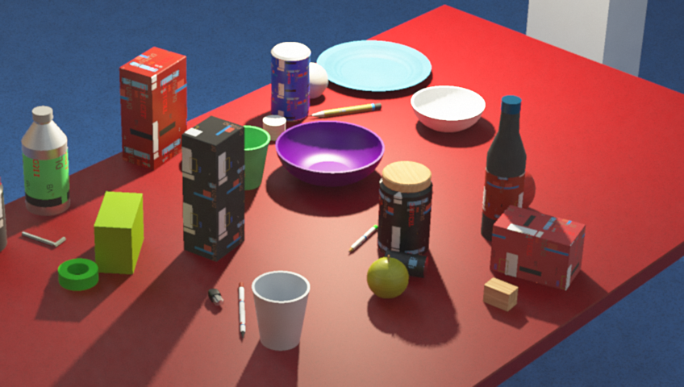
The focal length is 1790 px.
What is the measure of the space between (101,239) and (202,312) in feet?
0.623

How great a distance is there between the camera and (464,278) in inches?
103.75

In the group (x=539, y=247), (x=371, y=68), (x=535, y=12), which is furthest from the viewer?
(x=535, y=12)

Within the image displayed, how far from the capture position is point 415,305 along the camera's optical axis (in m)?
2.568

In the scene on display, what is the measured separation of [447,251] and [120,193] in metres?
0.498

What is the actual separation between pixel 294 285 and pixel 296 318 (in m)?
0.059

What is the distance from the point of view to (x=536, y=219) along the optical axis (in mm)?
2636

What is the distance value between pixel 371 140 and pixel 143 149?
37.1cm

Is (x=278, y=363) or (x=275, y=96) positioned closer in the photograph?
(x=278, y=363)

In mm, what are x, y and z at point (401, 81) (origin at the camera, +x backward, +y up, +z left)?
(-3187, 201, -106)

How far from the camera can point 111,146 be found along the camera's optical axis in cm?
431.5

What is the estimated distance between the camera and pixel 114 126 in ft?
14.440

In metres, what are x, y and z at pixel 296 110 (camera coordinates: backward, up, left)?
(-3.037, 0.141, 0.077)

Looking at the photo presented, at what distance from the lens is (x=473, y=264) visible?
267.1cm

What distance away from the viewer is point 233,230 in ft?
8.759

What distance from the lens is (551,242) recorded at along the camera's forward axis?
8.486 ft

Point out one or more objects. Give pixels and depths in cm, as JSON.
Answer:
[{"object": "block", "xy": [500, 294], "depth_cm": 255.8}, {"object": "cylinder", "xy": [274, 126], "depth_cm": 297.4}]

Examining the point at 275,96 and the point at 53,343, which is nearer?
the point at 53,343
